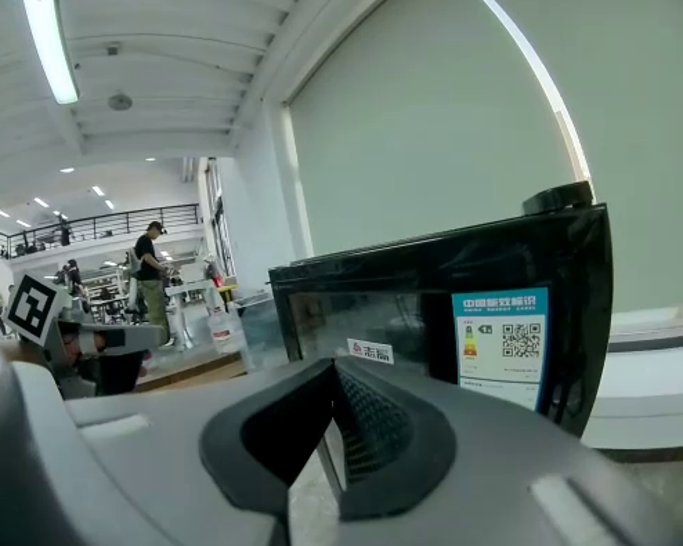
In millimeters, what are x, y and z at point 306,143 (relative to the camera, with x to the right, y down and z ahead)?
(-293, -1087, 1548)

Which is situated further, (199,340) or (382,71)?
(199,340)

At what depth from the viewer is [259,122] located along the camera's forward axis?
1.706m

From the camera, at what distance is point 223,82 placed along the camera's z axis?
4.431 ft

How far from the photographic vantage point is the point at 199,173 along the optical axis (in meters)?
4.698

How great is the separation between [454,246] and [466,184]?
909 mm

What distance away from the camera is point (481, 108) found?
0.645 m

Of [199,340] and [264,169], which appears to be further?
[199,340]

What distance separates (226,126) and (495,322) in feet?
9.769

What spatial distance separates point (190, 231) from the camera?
4.955 meters

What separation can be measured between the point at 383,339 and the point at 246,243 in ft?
8.954

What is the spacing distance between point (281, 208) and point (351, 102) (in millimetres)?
991

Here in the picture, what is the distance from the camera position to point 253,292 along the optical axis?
9.107 feet

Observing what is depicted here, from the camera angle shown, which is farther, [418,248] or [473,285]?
[418,248]

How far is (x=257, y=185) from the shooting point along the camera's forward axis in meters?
1.969

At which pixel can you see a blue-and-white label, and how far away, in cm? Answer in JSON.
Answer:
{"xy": [501, 342], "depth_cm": 12.7}

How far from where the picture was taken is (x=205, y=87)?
1.327 meters

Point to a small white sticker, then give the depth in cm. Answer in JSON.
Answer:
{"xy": [372, 351], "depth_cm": 21.7}

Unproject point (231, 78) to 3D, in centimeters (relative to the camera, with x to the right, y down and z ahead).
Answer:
(-102.9, -181.2, 134.2)
